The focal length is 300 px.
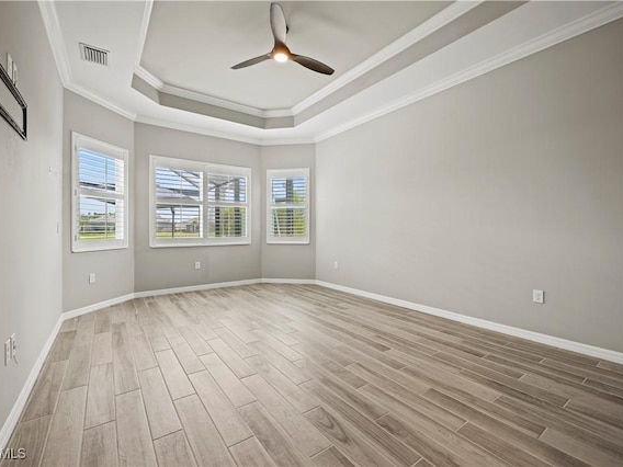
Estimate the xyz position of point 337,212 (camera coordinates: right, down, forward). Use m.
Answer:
(0.43, -0.37, 5.26)

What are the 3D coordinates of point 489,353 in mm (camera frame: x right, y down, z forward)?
(1518, 1026, 2641)

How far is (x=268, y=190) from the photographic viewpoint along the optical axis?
581 centimetres

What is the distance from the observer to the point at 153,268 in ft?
15.3

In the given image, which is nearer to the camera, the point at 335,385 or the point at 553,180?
the point at 335,385

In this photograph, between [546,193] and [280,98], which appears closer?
[546,193]

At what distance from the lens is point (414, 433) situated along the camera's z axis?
160 centimetres

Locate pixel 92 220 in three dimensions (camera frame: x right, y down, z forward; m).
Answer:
(-2.81, -0.16, 3.78)

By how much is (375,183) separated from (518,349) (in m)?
2.70

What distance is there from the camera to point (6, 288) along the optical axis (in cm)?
157

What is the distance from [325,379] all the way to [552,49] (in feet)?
11.3

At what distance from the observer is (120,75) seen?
3285 millimetres

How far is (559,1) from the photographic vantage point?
238cm

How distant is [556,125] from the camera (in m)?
2.78

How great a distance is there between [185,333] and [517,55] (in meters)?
4.24

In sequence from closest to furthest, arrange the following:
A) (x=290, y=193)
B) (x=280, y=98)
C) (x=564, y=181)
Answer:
1. (x=564, y=181)
2. (x=280, y=98)
3. (x=290, y=193)

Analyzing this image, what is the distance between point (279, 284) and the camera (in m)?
5.63

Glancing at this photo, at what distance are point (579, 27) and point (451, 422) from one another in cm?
325

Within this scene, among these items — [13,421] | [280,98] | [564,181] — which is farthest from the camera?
[280,98]

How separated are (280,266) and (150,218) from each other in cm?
241

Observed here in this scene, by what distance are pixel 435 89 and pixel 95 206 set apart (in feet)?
14.8

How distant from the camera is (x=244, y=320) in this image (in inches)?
137
